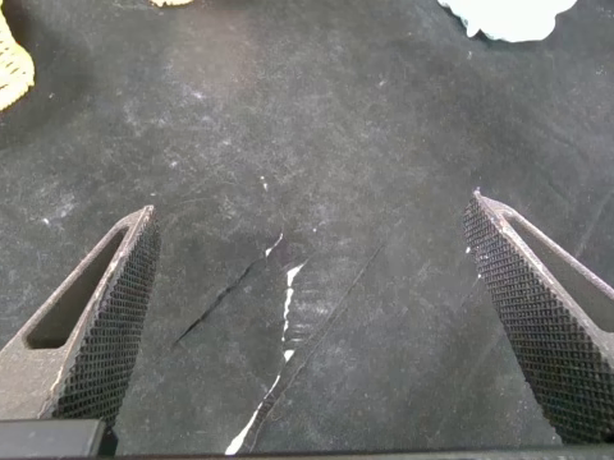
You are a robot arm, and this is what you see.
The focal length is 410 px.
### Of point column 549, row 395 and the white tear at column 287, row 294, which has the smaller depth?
point column 549, row 395

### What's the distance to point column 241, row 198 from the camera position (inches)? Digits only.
9.8

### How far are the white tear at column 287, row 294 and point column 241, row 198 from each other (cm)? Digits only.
6.4

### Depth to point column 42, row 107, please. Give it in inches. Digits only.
9.2

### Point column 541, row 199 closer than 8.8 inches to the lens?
no

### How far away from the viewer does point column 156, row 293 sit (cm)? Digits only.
21.3

